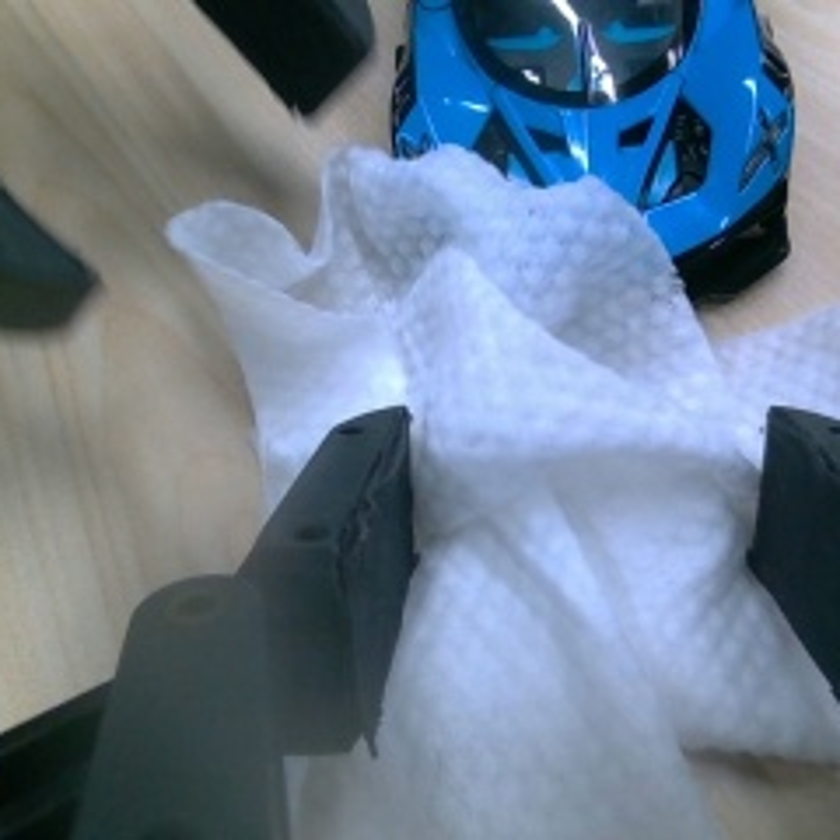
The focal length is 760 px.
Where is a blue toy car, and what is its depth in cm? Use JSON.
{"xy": [631, 92], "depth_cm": 12.8}
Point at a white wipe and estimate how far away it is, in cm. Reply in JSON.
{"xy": [477, 302], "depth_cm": 9.7}
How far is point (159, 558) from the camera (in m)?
0.117
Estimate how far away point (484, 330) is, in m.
0.096
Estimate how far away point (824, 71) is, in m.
0.161
